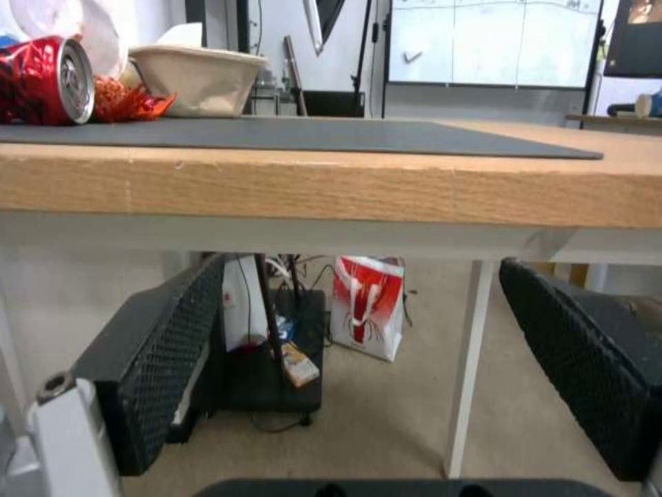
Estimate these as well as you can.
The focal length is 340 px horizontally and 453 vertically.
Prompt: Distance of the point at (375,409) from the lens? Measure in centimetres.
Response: 119.1cm

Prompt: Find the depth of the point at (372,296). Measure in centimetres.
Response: 135.7cm

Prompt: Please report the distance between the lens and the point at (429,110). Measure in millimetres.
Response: 2853mm

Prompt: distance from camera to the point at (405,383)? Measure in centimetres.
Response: 130.5cm

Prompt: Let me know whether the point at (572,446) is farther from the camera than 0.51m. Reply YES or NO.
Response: YES

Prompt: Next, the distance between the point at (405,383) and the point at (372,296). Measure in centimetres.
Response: 28.4cm

